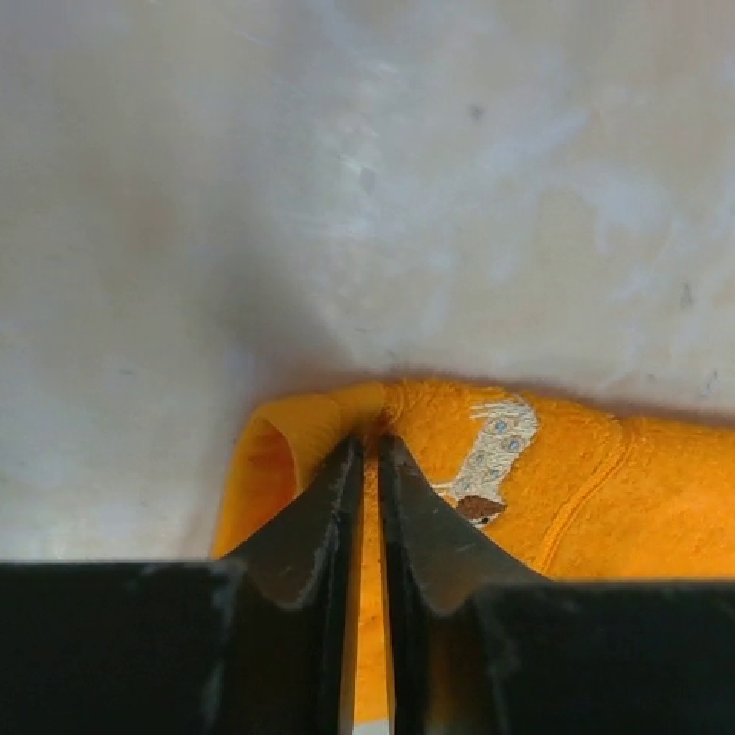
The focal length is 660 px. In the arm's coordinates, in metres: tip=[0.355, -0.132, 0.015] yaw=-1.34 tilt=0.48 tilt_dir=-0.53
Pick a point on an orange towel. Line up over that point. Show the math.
Orange towel: pixel (617, 498)
Spot straight below the gripper: (363, 443)
Offset right in the image: about 0.081 m
Offset up in the image: about -0.042 m
Image right, in the arm's axes = (cos(yaw), sin(yaw)) = (cos(-1.34), sin(-1.34)) = (0.229, -0.973)
Image up, in the arm's axes = (-sin(yaw), cos(yaw)) = (0.973, 0.229)
Move = offset right * image right + offset up * image up = 0.081 * (0.229, -0.973) + (-0.042) * (0.973, 0.229) = (-0.022, -0.088) m
New position = tip + move = (0.355, -0.132) + (-0.022, -0.088) = (0.333, -0.220) m
Length of the move = sqrt((-0.022)^2 + (-0.088)^2) = 0.091 m
Already lined up (within 0.02 m)? 0.091 >= 0.02, so no
